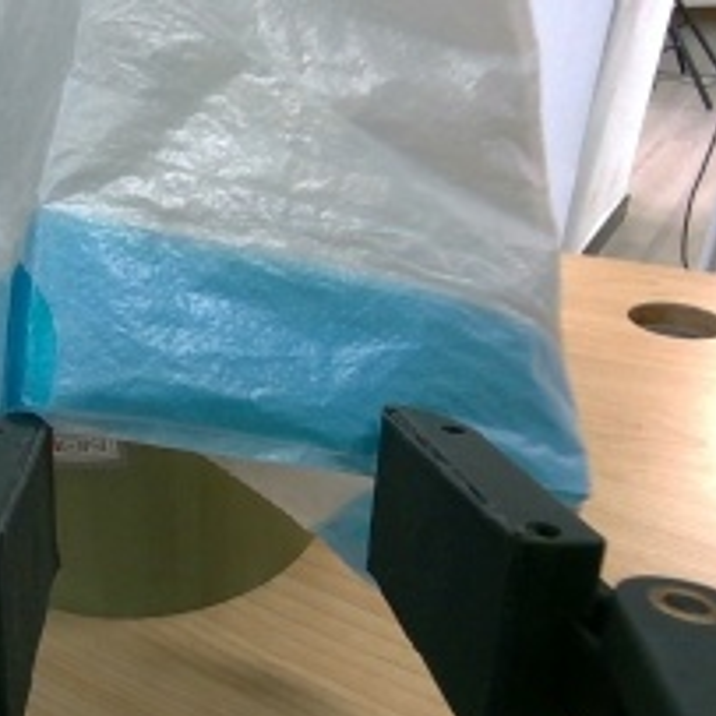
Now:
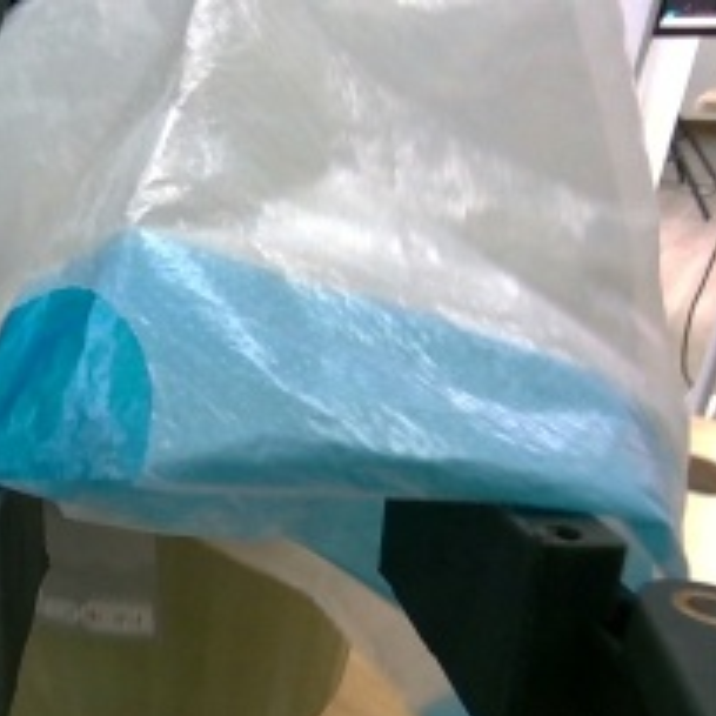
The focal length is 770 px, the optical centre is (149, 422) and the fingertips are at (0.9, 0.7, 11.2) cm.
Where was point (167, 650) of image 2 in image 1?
[135, 479]
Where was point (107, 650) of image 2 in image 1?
[77, 484]
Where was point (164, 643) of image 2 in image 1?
[131, 470]
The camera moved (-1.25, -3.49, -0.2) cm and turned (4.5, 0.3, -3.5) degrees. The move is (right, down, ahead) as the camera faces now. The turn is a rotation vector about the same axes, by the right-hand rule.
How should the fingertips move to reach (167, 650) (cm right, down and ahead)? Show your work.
In image 1: (135, 479)
Lens distortion: small
Corrected for the turn = (135, 479) rotated by (-4.5, -0.3, 3.5) degrees = (125, 539)
Disparity in y = 539 - 650 = -111 px
Pixels from centre = 539 - 422 = 117 px
Depth = (focal length * move down - pixels from centre * move ahead) / disparity = (770 * (-3.49) - 117 * (-0.2)) / (-111) = (-2687.3 - (-23.4)) / (-111) = -2663.9 / (-111) = 24.0 cm
Right of the camera = (x - centre x) * depth / focal length = (167 - 149) * 24.0 / 770 = 0.6 cm
Down from the camera = (y - centre y) * depth / focal length = (650 - 422) * 24.0 / 770 = 7.1 cm
From the fingertips = (right, down, depth) - fingertips = (0.6, 7.1, 24.0) - (0.9, 0.7, 11.2) = (-0.3, 6.4, 12.8) cm
Between the fingers? no
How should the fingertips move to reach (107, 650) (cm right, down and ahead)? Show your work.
In image 1: (77, 484)
Lens distortion: small
Corrected for the turn = (77, 484) rotated by (-4.5, -0.3, 3.5) degrees = (67, 541)
Disparity in y = 541 - 650 = -109 px
Pixels from centre = 541 - 422 = 119 px
Depth = (focal length * move down - pixels from centre * move ahead) / disparity = (770 * (-3.49) - 119 * (-0.2)) / (-109) = (-2687.3 - (-23.8)) / (-109) = -2663.5 / (-109) = 24.4 cm
Right of the camera = (x - centre x) * depth / focal length = (107 - 149) * 24.4 / 770 = -1.3 cm
Down from the camera = (y - centre y) * depth / focal length = (650 - 422) * 24.4 / 770 = 7.2 cm
From the fingertips = (right, down, depth) - fingertips = (-1.3, 7.2, 24.4) - (0.9, 0.7, 11.2) = (-2.2, 6.5, 13.2) cm
Between the fingers? no
